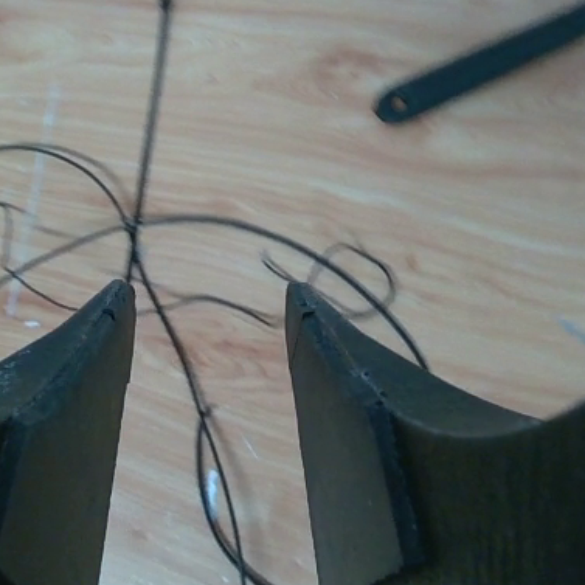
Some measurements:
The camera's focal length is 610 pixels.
Side of the white scratch near 22,250 with respect to the end effector: left or right?
That's left.
Must the end effector translate rightward to align with the dark tool handle near 436,87?
Yes
Approach-axis distance from fingertips to the white scratch near 22,250, please. Give it in centimetres. A rough figure will do.
Approx. 17 cm.
After a 10 cm push forward along its pointing axis, is the end effector still shy of the dark tool handle near 436,87?
Yes
